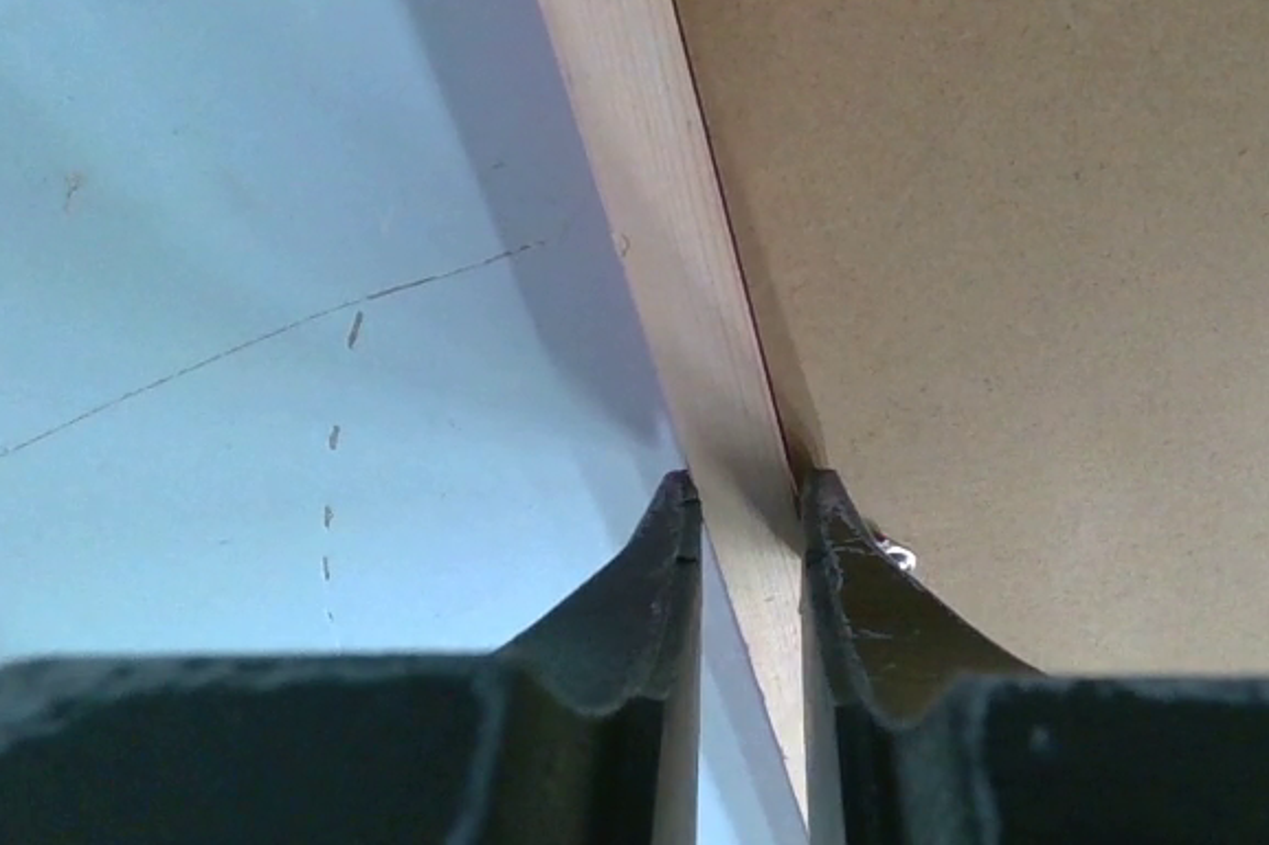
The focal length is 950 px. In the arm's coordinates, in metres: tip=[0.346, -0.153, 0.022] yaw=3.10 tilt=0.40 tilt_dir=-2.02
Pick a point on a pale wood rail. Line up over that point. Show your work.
Pale wood rail: at (635, 137)
Going straight down, the gripper lands at: (752, 465)
Gap right in the image: about -0.014 m
Gap up in the image: about 0.056 m
Image right, in the arm's axes = (cos(yaw), sin(yaw)) = (cos(3.10), sin(3.10)) = (-0.999, 0.042)
Image up, in the arm's axes = (-sin(yaw), cos(yaw)) = (-0.042, -0.999)
Move = gap right * image right + gap up * image up = -0.014 * (-0.999, 0.042) + 0.056 * (-0.042, -0.999) = (0.012, -0.057) m
Goal = tip + move = (0.346, -0.153) + (0.012, -0.057) = (0.358, -0.210) m
Distance to move = sqrt(0.012^2 + (-0.057)^2) = 0.058 m
Lined up already (within 0.02 m)? 0.058 >= 0.02, so no
